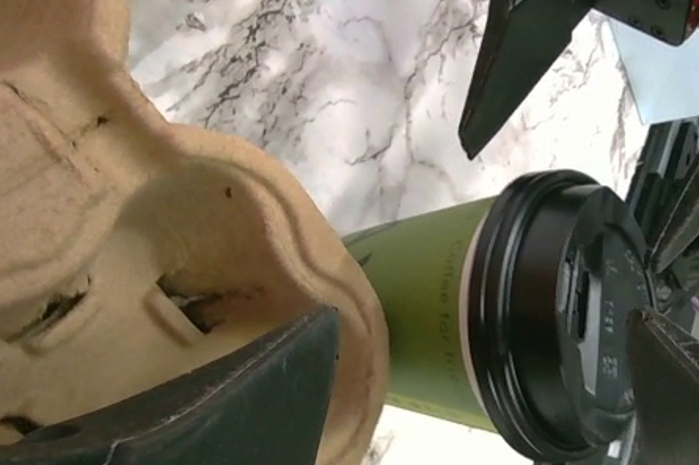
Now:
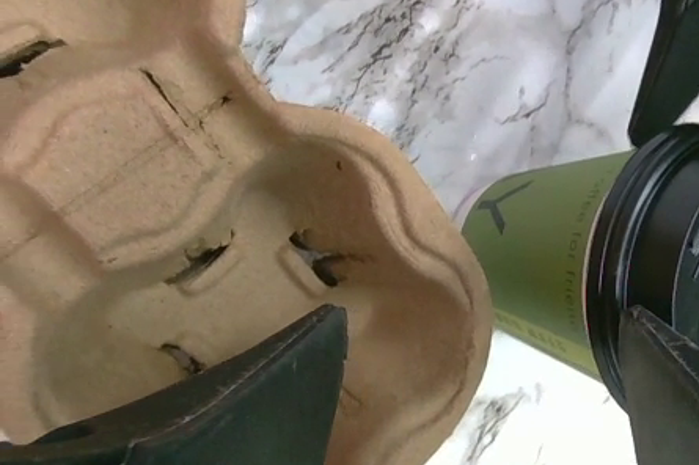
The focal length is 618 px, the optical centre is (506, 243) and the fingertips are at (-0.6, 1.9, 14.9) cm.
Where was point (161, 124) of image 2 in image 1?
[41, 141]
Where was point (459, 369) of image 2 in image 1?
[360, 400]
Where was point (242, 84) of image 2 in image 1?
[128, 101]
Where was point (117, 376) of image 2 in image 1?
out of view
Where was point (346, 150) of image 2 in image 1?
[240, 173]
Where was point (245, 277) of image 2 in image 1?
[106, 328]
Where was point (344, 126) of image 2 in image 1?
[239, 148]
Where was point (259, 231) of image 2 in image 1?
[122, 275]
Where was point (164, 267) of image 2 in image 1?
[27, 313]
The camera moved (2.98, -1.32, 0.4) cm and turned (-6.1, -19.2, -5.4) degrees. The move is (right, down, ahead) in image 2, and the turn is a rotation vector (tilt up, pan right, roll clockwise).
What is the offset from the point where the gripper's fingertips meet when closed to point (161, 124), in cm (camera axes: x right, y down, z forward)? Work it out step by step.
In image 1: (41, 141)
Lens distortion: small
With the camera's turn undone = (41, 141) rotated by (6.1, 19.2, 5.4) degrees = (313, 65)
Parallax in x = 313 − 161 = 152 px
Pixels from centre = 313 − 506 = -193 px
Depth = (focal length × move right − pixels from centre × move ahead) / parallax = (618 × 2.98 − (-193) × 0.4) / 152 = (1841.64 − (-77.2)) / 152 = 1918.84 / 152 = 12.6 cm
Right of the camera = (x − centre x) × depth / focal length = (161 − 506) × 12.6 / 618 = -7.0 cm
Down from the camera = (y − centre y) × depth / focal length = (124 − 243) × 12.6 / 618 = -2.4 cm
Offset = (right, down, depth) − fingertips = (-7.0, -2.4, 12.6) − (-0.6, 1.9, 14.9) = (-6.4, -4.3, -2.3) cm
Between the fingers? no
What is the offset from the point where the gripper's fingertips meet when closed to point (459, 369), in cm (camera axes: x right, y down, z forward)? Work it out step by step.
In image 1: (360, 400)
Lens distortion: small
With the camera's turn undone = (360, 400) rotated by (6.1, 19.2, 5.4) degrees = (560, 324)
Parallax in x = 560 − 459 = 101 px
Pixels from centre = 560 − 506 = 54 px
Depth = (focal length × move right − pixels from centre × move ahead) / parallax = (618 × 2.98 − 54 × 0.4) / 101 = (1841.64 − 21.6) / 101 = 1820.04 / 101 = 18.0 cm
Right of the camera = (x − centre x) × depth / focal length = (459 − 506) × 18.0 / 618 = -1.4 cm
Down from the camera = (y − centre y) × depth / focal length = (369 − 243) × 18.0 / 618 = 3.7 cm
Offset = (right, down, depth) − fingertips = (-1.4, 3.7, 18.0) − (-0.6, 1.9, 14.9) = (-0.8, 1.8, 3.1) cm
Between the fingers? no
